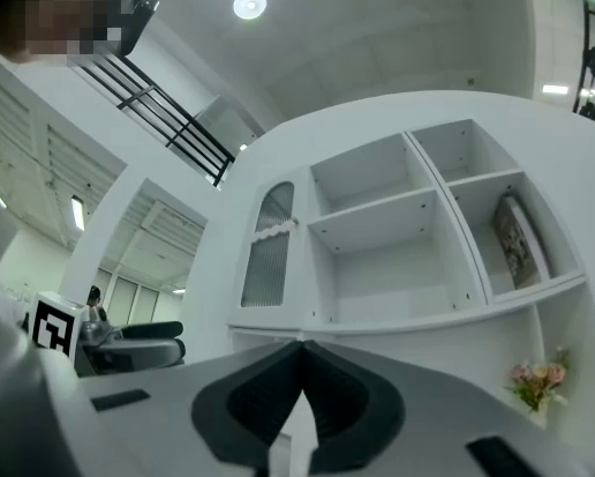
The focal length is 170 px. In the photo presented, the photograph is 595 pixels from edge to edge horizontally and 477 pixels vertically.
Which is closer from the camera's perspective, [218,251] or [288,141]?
[218,251]

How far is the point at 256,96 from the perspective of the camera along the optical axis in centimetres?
344.1

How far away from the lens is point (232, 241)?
128.5 centimetres

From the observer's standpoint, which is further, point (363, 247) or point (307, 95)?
point (307, 95)

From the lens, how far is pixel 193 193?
172.4 centimetres

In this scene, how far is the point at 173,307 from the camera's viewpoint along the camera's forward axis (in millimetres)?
5431

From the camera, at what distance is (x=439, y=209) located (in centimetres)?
38.6

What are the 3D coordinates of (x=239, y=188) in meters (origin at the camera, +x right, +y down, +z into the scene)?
(-0.597, -0.516, 1.733)

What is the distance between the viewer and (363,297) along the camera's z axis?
56.9 cm

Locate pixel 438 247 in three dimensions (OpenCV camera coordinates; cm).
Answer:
(45.2, 2.1, 46.6)

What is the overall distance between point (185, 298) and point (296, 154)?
1.586m

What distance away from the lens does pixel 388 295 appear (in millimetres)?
528

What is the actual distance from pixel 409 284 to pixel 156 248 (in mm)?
3771

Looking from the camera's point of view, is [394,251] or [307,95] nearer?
[394,251]

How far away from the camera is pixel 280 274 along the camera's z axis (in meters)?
0.510

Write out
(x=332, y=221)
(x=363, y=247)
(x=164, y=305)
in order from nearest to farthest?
(x=332, y=221)
(x=363, y=247)
(x=164, y=305)

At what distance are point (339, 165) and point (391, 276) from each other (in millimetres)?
493

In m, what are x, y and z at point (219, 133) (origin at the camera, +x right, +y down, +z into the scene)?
(-2.108, -2.888, 4.216)

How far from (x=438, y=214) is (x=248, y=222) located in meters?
0.698

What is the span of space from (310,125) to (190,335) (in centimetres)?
214.7

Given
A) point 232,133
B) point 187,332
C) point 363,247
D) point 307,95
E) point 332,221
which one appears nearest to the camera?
point 332,221

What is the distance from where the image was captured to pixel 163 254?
9.626 ft

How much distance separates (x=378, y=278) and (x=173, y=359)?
0.608m
